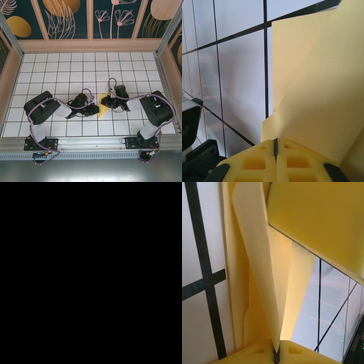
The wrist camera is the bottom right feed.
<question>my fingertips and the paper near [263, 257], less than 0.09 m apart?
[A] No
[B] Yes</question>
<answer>[B] Yes</answer>
